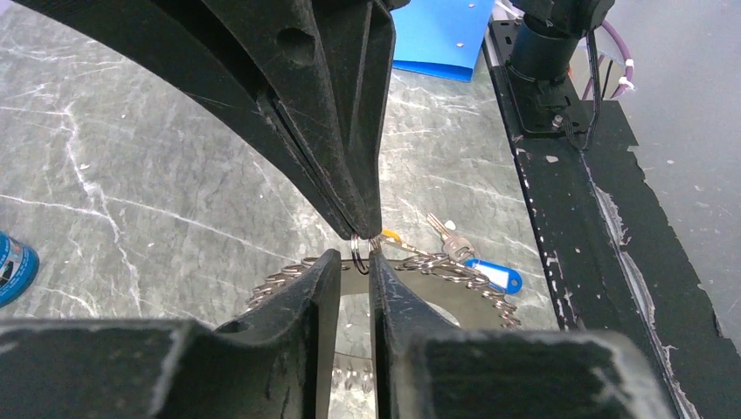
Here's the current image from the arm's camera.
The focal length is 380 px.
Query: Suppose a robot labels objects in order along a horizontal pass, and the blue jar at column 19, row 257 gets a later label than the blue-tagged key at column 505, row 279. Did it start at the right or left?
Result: right
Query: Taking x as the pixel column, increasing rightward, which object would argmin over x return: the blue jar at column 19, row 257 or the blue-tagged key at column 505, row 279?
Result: the blue jar
